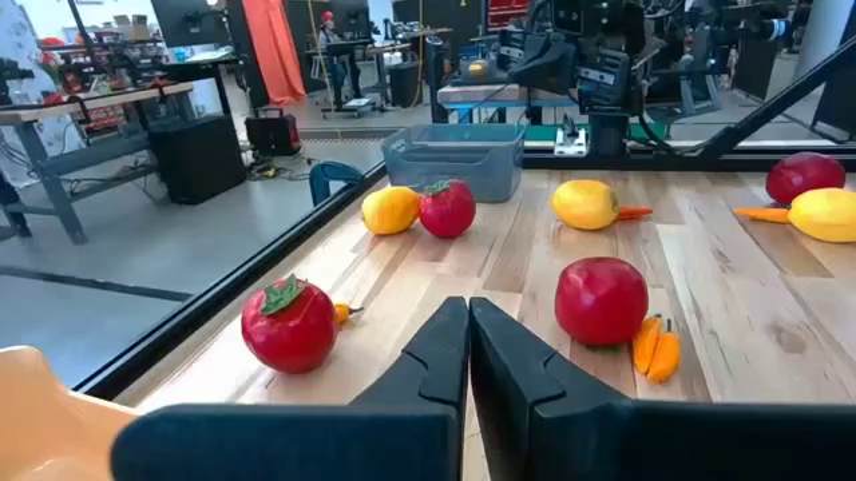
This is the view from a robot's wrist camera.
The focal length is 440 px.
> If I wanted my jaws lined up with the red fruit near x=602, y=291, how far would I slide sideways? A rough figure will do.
0.11m to the right.
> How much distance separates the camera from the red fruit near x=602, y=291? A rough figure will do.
0.30m.
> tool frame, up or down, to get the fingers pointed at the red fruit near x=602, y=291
Down.
